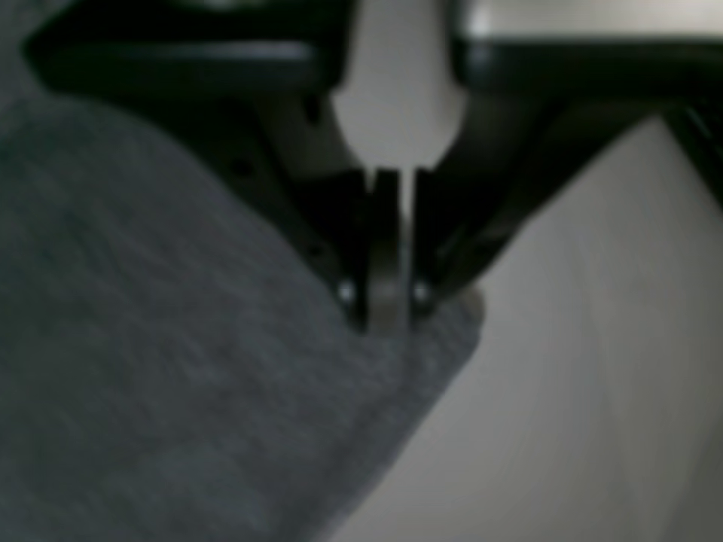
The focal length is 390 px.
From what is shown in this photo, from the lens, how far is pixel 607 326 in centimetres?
26.9

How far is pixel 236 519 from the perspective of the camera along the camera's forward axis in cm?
17.2

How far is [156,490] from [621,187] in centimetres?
34.1

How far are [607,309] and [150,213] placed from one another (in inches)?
11.27

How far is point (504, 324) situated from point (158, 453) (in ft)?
0.609

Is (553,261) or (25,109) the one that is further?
(553,261)

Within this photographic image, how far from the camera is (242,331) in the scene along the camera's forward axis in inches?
7.06

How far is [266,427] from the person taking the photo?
17.9 centimetres

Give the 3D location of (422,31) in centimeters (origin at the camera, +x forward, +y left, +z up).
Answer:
(23.6, -3.7, 14.4)

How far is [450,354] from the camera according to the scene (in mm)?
218

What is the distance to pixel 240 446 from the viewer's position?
175mm

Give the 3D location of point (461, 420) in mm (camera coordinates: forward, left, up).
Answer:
(216, -56, -85)

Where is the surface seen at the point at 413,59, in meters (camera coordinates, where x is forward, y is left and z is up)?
(0.231, -0.031, 0.125)

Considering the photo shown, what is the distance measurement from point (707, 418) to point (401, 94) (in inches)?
13.45

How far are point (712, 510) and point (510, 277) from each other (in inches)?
10.05

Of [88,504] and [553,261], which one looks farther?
[553,261]

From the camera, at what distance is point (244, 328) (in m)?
0.180

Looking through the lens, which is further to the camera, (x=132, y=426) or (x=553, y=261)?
(x=553, y=261)

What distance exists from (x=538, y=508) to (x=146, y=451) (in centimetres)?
20.9

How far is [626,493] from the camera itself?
0.841ft

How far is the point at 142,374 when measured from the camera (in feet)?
0.542
